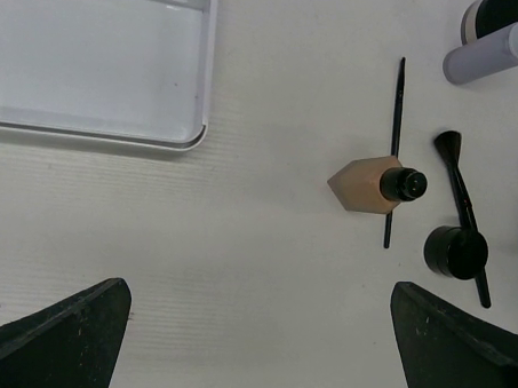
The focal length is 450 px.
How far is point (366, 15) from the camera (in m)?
0.364
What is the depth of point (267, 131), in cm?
34.8
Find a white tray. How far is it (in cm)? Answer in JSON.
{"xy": [89, 47], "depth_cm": 30.1}
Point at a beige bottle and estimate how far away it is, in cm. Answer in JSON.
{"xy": [371, 184], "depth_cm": 31.0}
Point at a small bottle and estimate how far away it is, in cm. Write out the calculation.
Pixel: (516, 44)
Edge pixels: (503, 29), (517, 64)
Size in the image = √((517 - 503)² + (64 - 29)²) = 38 px
Actual size ≈ 2.8 cm
Distance from the camera = focal length · actual size / size in the image = 450 · 2.8 / 38 = 33.2 cm
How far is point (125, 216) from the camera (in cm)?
32.2
